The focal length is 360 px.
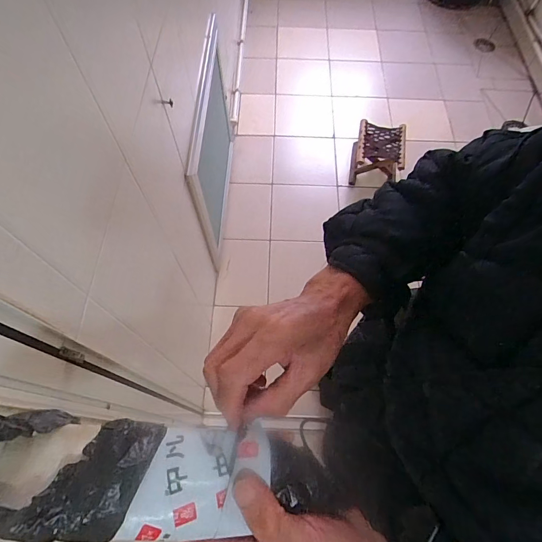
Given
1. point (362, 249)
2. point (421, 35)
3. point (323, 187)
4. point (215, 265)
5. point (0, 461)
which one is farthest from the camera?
point (421, 35)

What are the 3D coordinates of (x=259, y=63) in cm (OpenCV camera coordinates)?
(-7.9, -139.5, 239.2)

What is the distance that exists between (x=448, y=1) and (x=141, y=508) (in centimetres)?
292.1

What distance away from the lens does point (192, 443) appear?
0.785ft

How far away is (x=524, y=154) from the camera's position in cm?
29.7

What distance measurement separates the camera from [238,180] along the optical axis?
6.082 ft

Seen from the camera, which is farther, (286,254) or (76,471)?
(286,254)

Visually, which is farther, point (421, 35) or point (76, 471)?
point (421, 35)

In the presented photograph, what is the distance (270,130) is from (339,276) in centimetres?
184.6

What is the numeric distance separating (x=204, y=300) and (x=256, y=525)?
1338 millimetres

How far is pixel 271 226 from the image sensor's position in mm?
1677

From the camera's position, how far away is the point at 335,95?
2113 millimetres

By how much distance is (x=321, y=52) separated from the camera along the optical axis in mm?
2268

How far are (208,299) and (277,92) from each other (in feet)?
4.584

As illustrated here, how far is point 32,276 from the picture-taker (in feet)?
1.249

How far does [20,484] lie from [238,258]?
4.871ft

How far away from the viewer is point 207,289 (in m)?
1.553

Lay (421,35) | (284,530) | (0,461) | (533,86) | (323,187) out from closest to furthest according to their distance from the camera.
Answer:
(0,461) → (284,530) → (323,187) → (533,86) → (421,35)

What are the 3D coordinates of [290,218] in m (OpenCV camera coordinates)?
(0.093, -0.248, 1.683)

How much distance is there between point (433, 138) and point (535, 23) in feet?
2.763

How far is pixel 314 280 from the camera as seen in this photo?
0.339 meters

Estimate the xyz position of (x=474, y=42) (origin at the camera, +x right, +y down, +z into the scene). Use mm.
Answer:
(1227, -1373, 2140)

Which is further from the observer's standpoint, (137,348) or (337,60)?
(337,60)
